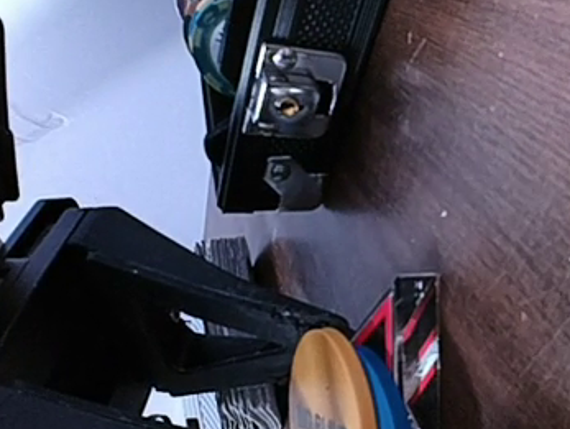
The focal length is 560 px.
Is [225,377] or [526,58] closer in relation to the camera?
[526,58]

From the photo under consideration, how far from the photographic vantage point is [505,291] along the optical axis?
90 mm

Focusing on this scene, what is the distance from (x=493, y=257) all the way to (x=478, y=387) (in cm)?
2.5

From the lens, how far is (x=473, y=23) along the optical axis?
10.0 centimetres

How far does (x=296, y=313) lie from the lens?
5.41 inches

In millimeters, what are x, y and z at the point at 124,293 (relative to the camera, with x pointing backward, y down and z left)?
(-150, 22, 45)

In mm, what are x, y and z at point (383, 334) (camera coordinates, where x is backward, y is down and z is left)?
(-115, 26, -21)

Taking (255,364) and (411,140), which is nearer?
(411,140)

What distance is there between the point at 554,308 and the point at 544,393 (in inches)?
0.56

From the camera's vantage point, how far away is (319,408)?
0.120 metres

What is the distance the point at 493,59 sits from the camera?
94mm

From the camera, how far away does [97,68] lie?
43.1 cm

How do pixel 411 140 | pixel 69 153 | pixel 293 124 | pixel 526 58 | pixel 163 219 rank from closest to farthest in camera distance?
1. pixel 526 58
2. pixel 411 140
3. pixel 293 124
4. pixel 69 153
5. pixel 163 219

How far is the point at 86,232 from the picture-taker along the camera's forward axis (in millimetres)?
149

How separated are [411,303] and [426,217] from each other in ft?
0.063

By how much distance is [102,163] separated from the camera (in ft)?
1.559

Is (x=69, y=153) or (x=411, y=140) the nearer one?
(x=411, y=140)

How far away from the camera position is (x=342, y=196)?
0.536ft

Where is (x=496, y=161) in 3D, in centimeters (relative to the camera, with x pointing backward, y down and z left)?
(-9.4, -0.9, -3.7)

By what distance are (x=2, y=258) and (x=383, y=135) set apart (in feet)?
0.368

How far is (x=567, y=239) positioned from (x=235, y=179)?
0.105 metres

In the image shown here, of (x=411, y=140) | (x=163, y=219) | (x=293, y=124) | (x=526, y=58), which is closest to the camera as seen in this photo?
(x=526, y=58)

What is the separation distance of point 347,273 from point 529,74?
0.285ft
